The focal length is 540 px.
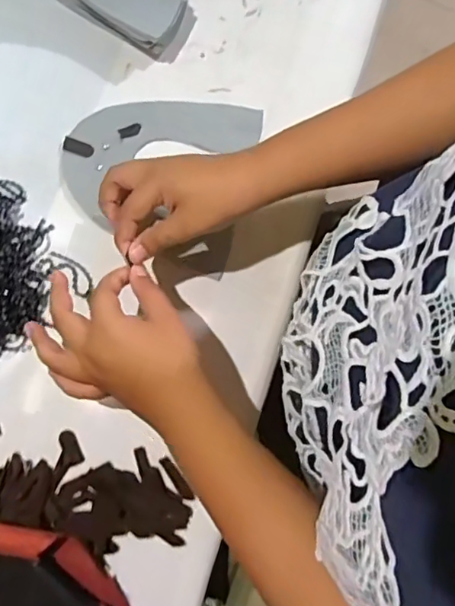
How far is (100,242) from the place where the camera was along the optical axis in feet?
1.483

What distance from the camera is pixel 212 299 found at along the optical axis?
1.491ft

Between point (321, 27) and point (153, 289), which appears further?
point (321, 27)

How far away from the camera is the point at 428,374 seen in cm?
21.2

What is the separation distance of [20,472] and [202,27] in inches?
16.23

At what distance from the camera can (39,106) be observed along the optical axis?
1.496ft

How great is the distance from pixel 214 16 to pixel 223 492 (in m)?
0.398

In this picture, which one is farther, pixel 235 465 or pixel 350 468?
pixel 235 465

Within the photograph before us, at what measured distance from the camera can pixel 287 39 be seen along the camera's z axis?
47.7cm

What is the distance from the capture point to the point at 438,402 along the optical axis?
0.670ft

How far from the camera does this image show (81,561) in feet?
1.407

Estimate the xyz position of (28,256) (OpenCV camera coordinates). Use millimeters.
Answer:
(-170, -41, 445)

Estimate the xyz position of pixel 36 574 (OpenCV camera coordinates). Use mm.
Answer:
(-138, 189, 411)

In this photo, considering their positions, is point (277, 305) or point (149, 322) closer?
point (149, 322)

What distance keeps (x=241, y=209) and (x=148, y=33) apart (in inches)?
7.77

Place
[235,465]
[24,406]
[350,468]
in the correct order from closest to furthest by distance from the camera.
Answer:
[350,468], [235,465], [24,406]

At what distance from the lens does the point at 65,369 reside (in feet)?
1.226

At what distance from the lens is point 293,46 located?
0.476 metres

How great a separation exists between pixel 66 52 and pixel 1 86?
0.068m

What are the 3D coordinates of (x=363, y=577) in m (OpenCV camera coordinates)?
(0.050, 0.100, 0.227)

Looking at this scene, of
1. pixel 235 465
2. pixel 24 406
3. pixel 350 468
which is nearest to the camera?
pixel 350 468

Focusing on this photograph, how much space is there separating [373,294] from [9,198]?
32.1cm

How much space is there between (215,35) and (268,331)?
0.273m
